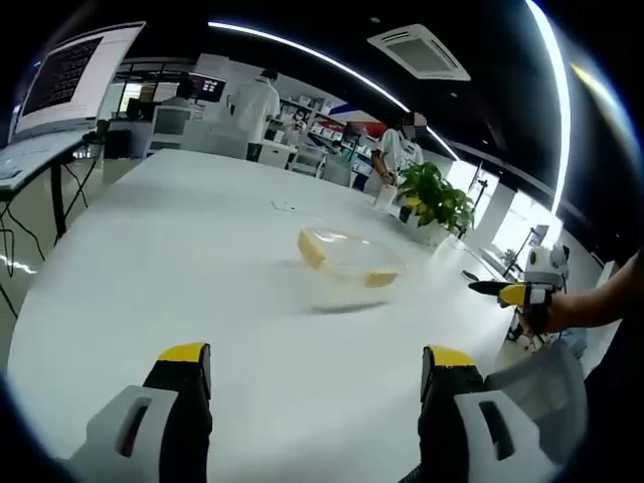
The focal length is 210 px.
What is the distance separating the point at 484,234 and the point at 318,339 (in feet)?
20.058

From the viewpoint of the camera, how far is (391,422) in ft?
0.520

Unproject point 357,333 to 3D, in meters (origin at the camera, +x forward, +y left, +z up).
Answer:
(0.265, -0.051, -0.112)

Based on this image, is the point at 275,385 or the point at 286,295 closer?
the point at 275,385

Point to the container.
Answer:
(347, 260)

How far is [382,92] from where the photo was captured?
12.738 ft

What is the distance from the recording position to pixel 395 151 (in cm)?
153.1

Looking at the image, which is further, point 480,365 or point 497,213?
point 497,213

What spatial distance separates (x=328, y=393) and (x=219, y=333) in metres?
0.125

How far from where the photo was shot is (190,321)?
18.3 centimetres

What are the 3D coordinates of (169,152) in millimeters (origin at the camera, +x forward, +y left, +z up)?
(700, 665, 428)

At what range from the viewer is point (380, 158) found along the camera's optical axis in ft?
5.088

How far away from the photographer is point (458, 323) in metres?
0.380

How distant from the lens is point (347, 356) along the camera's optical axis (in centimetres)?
22.6

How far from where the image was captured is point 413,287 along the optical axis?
448 mm

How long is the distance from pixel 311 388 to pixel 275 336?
0.070 m

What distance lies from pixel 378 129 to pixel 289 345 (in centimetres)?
676.1

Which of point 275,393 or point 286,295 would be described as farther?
point 286,295
